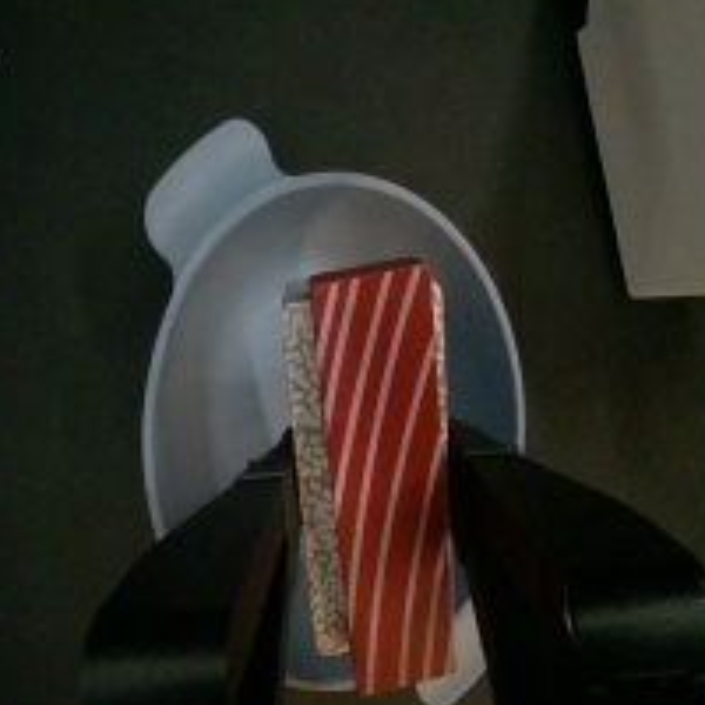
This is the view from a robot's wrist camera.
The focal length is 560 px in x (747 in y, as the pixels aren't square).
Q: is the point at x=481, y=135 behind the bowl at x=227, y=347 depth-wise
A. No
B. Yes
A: B
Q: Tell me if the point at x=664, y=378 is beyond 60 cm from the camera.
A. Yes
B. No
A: B
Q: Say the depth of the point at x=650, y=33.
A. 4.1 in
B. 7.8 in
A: B
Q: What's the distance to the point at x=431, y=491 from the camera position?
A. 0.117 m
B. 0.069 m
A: A
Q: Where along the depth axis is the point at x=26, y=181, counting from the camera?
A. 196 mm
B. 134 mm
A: A
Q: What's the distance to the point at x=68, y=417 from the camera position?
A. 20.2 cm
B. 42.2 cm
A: A
